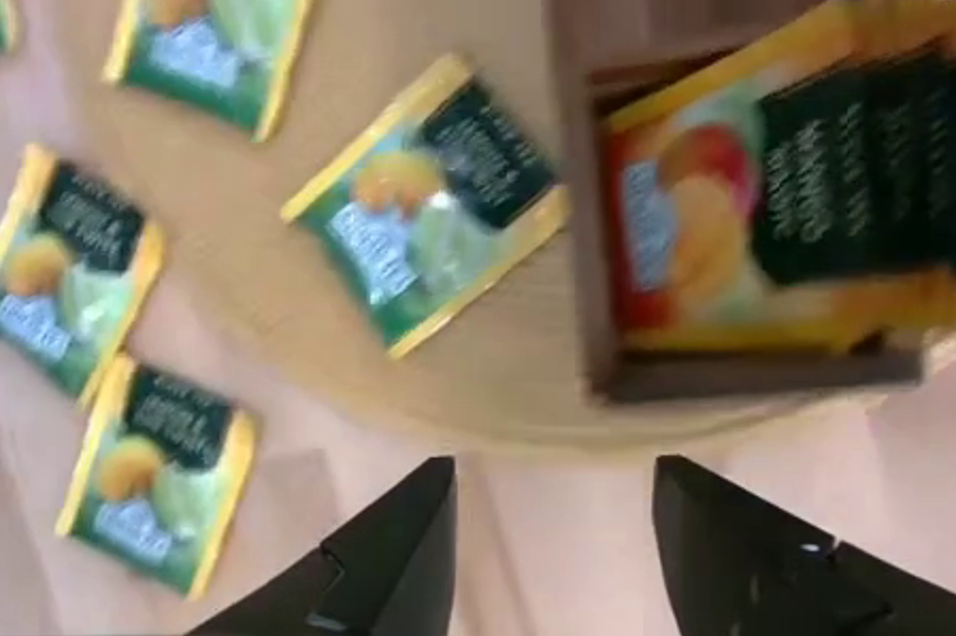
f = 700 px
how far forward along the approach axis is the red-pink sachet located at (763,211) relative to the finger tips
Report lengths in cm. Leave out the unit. 5.8
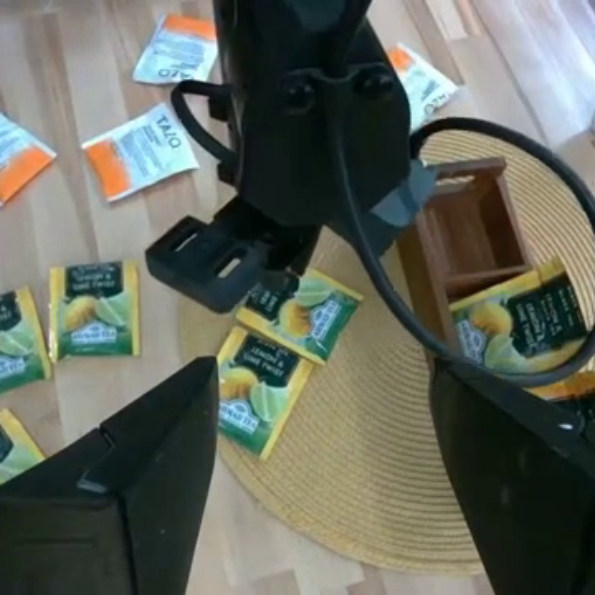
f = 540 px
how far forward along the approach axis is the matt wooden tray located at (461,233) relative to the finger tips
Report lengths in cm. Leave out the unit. 30.8
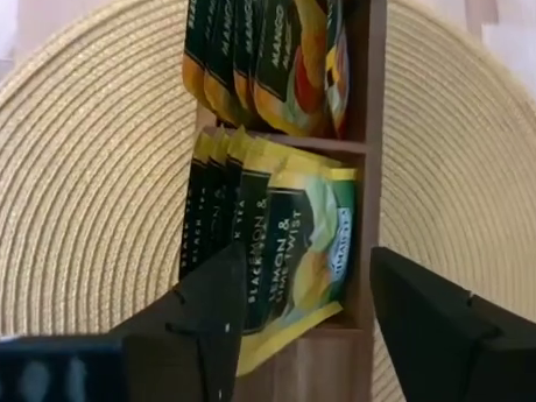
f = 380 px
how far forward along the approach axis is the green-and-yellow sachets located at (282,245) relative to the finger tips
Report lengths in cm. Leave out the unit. 1.4
